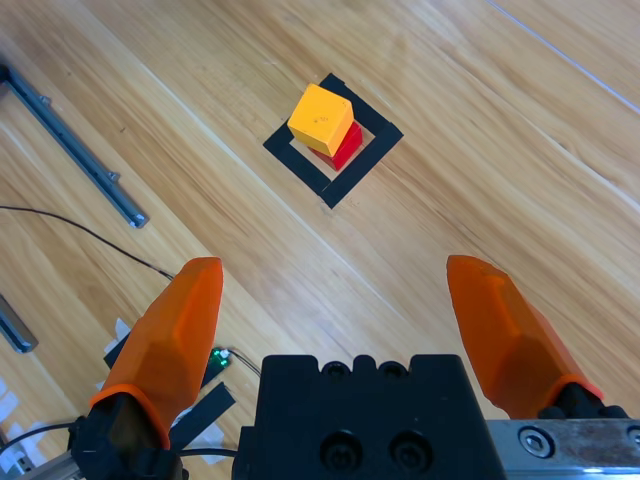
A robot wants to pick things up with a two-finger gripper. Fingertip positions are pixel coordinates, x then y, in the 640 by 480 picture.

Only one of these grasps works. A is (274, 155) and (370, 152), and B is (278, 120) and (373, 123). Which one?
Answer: B

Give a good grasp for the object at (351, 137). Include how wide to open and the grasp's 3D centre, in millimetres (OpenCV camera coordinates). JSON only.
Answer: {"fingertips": [[305, 163], [352, 95]], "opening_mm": 73, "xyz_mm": [8, -105, 348]}

